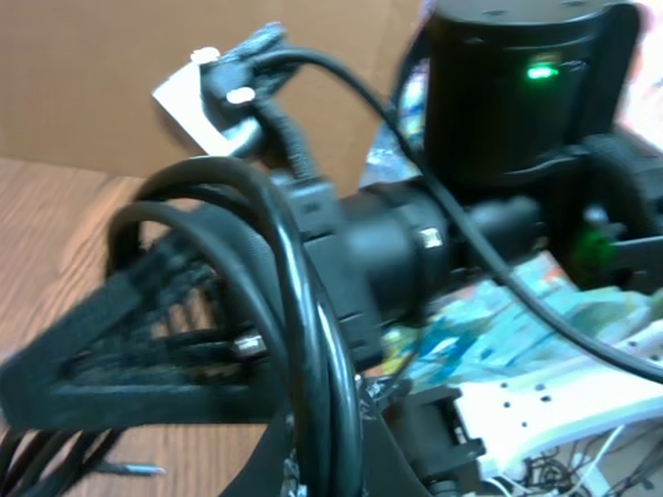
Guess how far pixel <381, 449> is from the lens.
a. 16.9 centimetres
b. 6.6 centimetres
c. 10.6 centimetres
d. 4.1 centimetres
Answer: b.
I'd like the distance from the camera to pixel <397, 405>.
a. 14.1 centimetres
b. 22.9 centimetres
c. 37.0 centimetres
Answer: c.
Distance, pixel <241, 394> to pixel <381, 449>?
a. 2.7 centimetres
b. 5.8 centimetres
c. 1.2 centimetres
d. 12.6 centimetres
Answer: b.
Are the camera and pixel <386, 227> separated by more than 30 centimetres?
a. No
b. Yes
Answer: a.
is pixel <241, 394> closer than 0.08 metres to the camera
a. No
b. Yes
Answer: a.
